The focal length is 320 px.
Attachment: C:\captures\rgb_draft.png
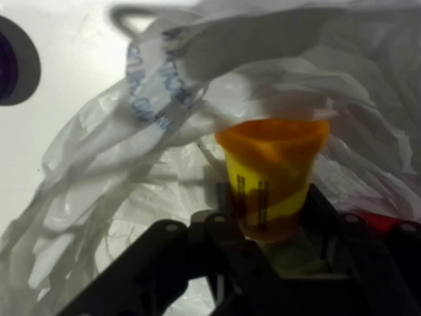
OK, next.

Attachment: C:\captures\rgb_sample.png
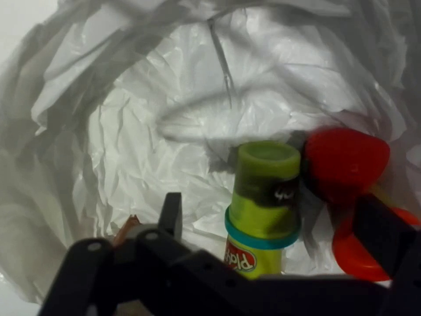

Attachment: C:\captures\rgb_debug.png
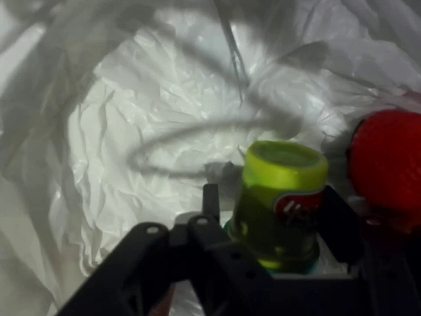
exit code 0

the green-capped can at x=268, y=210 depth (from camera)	13.3 centimeters
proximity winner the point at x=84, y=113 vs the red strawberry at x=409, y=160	the red strawberry at x=409, y=160
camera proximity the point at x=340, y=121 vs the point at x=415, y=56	the point at x=415, y=56
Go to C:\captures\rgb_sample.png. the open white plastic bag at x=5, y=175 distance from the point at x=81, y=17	11.1 centimeters
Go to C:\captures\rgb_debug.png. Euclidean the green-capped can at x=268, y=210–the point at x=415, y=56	8.8 centimeters
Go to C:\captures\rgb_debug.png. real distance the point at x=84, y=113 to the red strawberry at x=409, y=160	15.3 centimeters
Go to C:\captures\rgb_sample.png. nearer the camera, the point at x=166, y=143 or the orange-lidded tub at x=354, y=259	the orange-lidded tub at x=354, y=259
